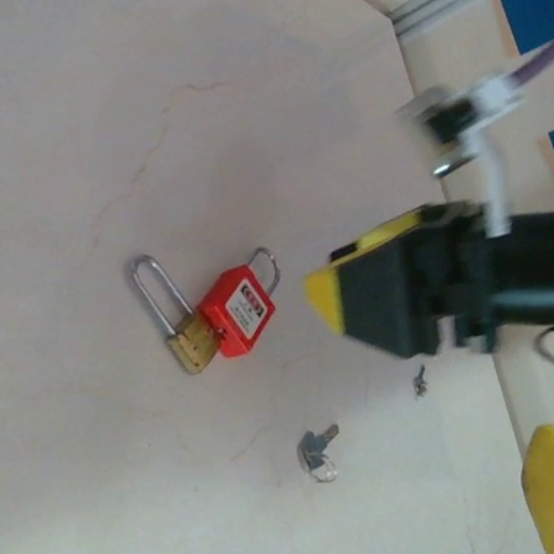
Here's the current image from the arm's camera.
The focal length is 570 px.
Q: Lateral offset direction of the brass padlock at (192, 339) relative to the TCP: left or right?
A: left
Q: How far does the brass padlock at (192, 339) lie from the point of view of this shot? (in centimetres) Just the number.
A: 32.5
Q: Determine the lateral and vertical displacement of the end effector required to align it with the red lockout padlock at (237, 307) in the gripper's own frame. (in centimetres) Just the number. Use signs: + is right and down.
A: (0.3, 11.3)
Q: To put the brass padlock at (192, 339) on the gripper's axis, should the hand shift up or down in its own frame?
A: down
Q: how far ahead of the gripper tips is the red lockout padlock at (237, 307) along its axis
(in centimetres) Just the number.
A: 22.7
